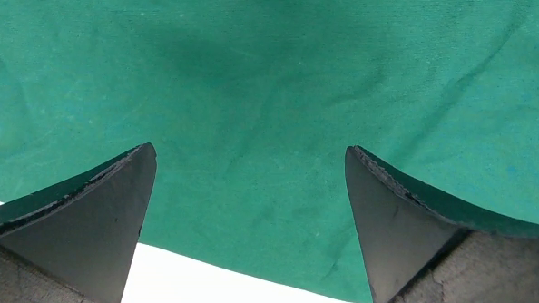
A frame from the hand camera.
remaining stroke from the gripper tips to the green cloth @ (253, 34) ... 3 inches
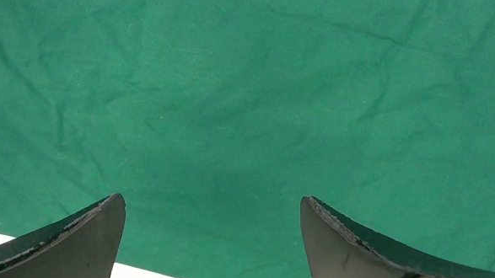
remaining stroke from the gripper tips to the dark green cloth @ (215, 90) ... 7 inches
